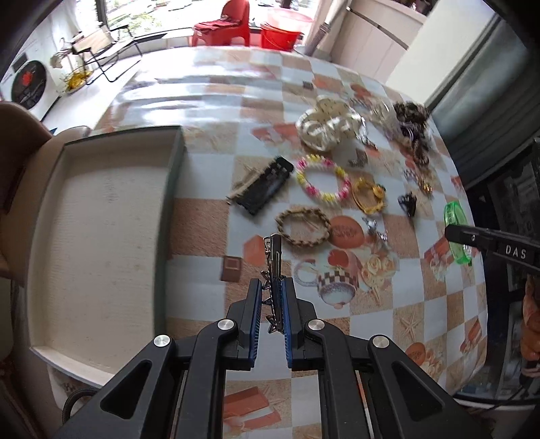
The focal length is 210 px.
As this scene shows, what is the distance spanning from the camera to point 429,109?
0.44 m

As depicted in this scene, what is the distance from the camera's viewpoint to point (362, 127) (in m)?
0.31

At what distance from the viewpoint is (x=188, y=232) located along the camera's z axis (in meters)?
0.20

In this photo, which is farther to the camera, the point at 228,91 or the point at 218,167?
the point at 228,91

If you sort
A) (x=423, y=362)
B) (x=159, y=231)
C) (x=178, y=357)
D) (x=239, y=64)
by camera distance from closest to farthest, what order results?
(x=178, y=357), (x=159, y=231), (x=423, y=362), (x=239, y=64)

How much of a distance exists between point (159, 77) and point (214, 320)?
425 mm

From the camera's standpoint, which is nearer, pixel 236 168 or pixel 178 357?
pixel 178 357

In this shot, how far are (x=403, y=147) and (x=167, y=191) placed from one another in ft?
1.31

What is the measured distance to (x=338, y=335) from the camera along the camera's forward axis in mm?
71

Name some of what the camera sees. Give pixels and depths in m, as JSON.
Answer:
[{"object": "checkered tablecloth", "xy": [209, 209], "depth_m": 0.215}]

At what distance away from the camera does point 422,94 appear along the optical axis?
453 mm

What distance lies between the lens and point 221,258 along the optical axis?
0.20 meters

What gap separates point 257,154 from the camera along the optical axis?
0.25m

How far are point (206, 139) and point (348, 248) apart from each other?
224mm

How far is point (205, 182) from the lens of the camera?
0.23 meters

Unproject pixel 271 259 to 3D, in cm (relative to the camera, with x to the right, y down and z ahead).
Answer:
(-0.1, 1.8, 12.8)

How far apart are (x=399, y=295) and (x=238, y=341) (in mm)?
232

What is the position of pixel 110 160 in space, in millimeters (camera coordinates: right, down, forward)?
(-219, -95, 206)
